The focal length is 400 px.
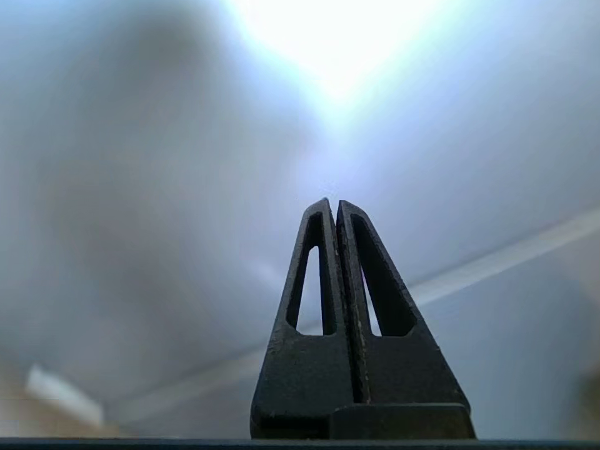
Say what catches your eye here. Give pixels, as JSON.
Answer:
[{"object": "grey door", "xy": [149, 156]}]

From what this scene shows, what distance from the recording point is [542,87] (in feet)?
0.973

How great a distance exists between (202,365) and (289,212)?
20.0 cm

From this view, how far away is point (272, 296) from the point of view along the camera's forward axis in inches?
14.47

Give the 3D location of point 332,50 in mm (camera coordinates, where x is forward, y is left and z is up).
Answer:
(248, -20, 109)

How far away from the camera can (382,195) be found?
32.5 centimetres

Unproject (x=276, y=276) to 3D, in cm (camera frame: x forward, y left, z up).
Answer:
(35.3, 2.2, -4.5)

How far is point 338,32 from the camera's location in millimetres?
243

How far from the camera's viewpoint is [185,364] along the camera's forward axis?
39.8 cm

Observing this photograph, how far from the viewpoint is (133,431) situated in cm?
45.2

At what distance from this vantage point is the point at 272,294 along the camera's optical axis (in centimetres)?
36.6

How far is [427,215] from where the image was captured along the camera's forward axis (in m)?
0.351

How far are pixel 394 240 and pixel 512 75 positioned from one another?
0.157 metres
